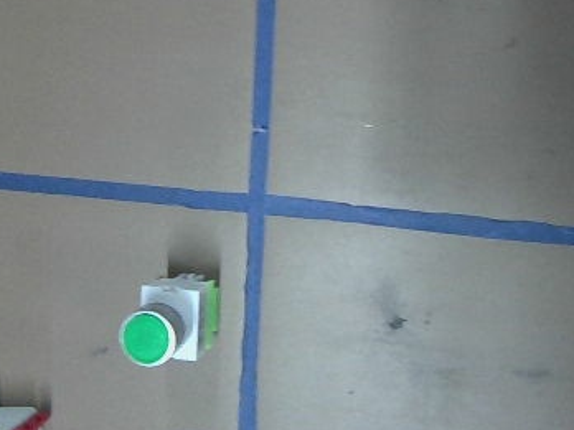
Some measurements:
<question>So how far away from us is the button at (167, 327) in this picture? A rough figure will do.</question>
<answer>about 37 centimeters</answer>
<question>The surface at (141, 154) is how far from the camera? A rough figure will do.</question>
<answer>about 43 centimeters</answer>
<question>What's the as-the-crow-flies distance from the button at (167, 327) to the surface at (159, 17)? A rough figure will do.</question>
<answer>about 16 centimeters</answer>
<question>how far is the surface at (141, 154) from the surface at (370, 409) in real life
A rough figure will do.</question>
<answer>about 19 centimeters</answer>
